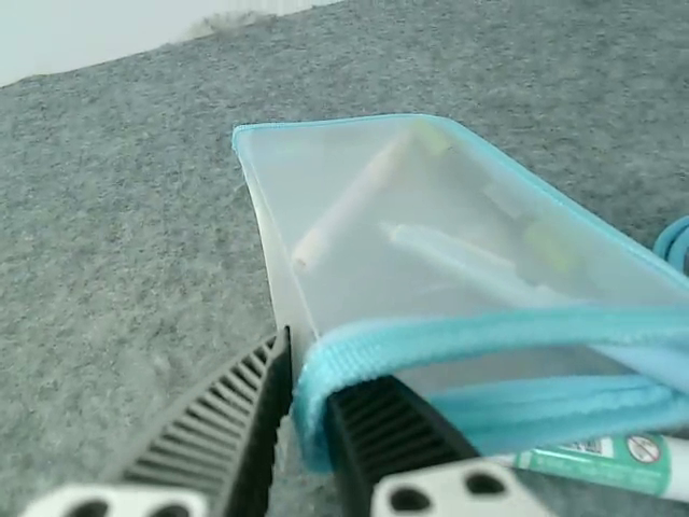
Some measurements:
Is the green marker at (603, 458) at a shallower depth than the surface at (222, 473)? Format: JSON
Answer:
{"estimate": false}
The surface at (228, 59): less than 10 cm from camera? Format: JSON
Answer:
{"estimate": false}
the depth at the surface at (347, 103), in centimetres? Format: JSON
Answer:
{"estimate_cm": 30.1}
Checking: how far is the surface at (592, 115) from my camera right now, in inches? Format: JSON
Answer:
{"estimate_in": 10.8}
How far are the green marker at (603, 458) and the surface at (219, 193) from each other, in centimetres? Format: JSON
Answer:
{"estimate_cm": 21.1}
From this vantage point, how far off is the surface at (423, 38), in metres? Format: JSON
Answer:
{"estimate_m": 0.336}
